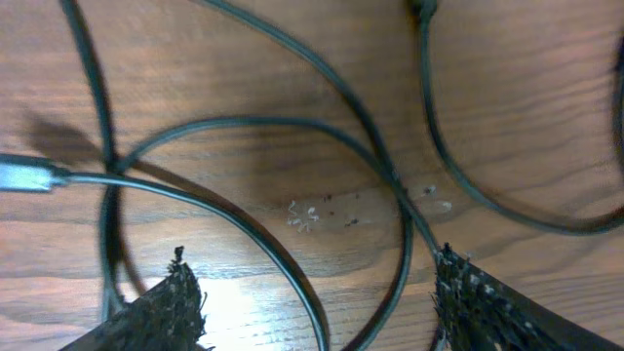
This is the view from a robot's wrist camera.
gap fingertips the plug at pixel column 29, row 174 - 13.1 centimeters
